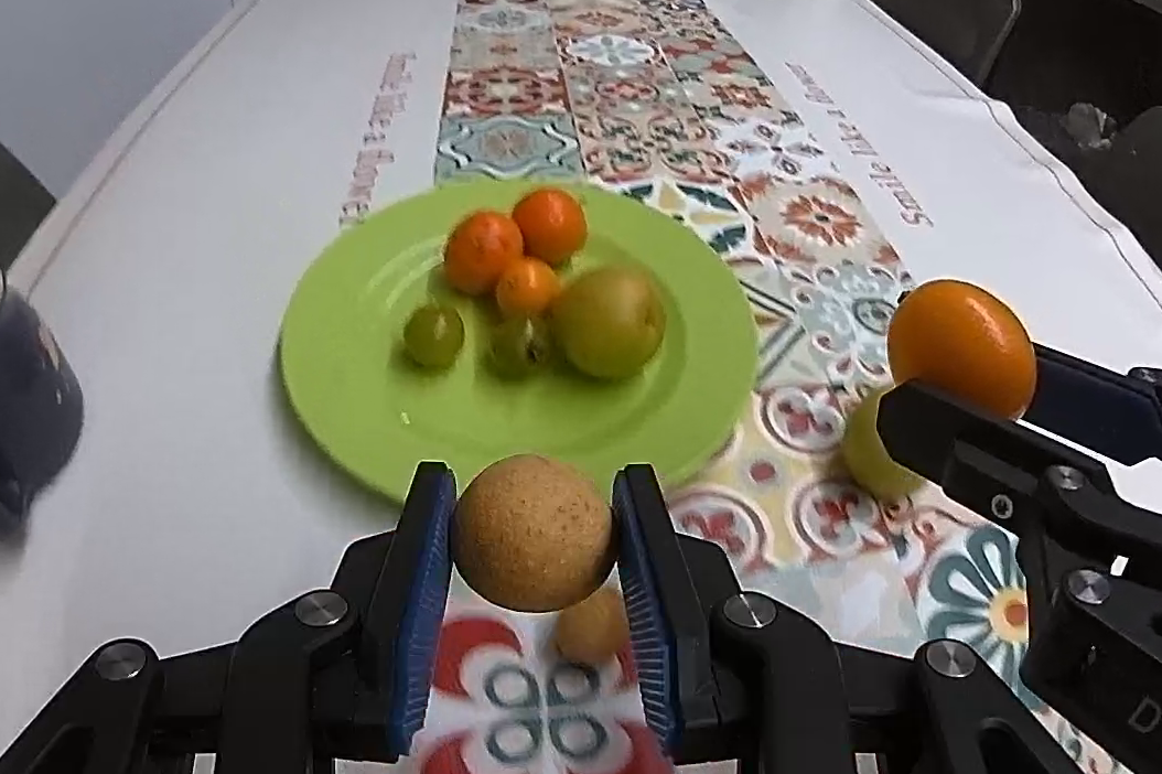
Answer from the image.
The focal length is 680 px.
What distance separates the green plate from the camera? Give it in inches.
11 inches
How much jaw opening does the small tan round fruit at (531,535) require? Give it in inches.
1 inch
